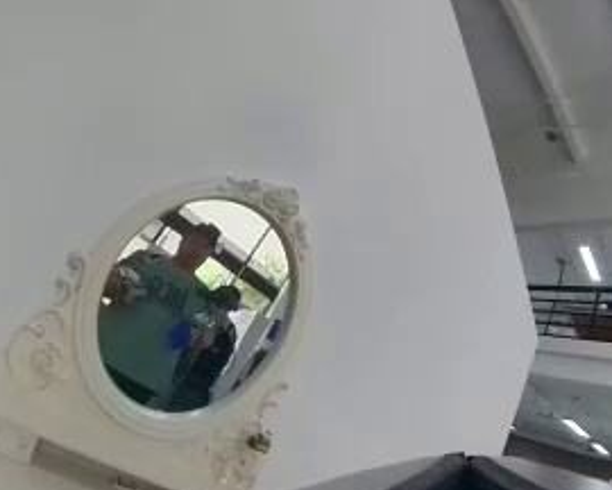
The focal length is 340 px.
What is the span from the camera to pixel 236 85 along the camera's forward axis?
98.7cm

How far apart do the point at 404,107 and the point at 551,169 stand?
5.607 m

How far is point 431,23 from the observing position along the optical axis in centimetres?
139.9

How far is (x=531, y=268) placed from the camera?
5309mm

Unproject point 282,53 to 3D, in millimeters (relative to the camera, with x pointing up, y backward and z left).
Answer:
(577, -1053, 104)

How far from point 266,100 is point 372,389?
3.156 feet

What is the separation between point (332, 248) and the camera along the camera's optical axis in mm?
1093

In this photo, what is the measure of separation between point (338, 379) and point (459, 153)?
1.103 m

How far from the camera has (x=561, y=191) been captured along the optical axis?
4.870 m

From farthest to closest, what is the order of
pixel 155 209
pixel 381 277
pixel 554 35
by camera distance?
pixel 554 35
pixel 381 277
pixel 155 209

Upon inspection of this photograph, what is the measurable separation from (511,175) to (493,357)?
5.533 m

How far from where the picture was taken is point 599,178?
4.394 meters

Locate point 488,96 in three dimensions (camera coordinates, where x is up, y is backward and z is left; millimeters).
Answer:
(2623, -5021, -2814)

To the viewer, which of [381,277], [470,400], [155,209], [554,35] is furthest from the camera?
[554,35]

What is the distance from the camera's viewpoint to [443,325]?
51.75 inches

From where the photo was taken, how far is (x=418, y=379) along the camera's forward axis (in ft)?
3.988

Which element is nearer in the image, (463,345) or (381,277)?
(381,277)

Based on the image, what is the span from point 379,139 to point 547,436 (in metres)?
6.272

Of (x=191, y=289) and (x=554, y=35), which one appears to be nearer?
(x=191, y=289)

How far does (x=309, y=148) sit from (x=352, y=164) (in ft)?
0.525

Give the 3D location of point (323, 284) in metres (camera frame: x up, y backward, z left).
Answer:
(-0.119, -1.064, -0.048)

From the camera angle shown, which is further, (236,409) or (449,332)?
(449,332)

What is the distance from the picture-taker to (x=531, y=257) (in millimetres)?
5282
